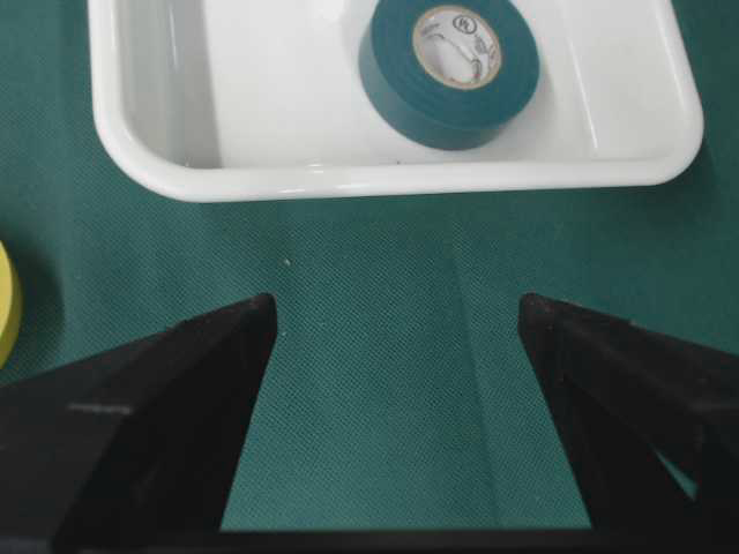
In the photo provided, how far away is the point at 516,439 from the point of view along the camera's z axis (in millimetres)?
279

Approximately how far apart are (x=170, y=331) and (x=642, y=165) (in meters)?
0.213

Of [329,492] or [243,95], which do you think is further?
[243,95]

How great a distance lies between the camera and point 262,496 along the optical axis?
25.1 centimetres

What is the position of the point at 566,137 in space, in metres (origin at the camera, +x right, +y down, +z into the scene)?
(0.087, -0.065, 0.324)

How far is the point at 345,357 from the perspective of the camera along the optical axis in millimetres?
272

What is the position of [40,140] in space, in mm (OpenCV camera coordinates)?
(-116, -53, 267)

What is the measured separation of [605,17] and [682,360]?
10.51 inches

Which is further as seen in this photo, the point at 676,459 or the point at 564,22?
the point at 564,22

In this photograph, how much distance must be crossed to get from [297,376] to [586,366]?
0.520ft

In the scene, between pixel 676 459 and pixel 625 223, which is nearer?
pixel 676 459

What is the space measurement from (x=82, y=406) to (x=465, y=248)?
22.4 cm

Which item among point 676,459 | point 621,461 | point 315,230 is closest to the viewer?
point 676,459

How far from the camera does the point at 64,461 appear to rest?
0.259 feet

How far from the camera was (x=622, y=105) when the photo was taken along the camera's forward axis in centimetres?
31.9

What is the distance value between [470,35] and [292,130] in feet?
0.281

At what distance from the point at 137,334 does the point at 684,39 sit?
287 mm

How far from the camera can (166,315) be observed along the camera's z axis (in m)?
0.261

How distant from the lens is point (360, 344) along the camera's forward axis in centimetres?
27.5

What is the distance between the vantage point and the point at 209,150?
0.281 meters

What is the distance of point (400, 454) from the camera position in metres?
0.267

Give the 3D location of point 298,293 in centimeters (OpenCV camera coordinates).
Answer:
(-2.4, 0.2, 27.5)

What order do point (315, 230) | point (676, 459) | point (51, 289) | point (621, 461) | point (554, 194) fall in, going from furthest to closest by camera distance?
point (554, 194) > point (315, 230) > point (51, 289) > point (621, 461) > point (676, 459)
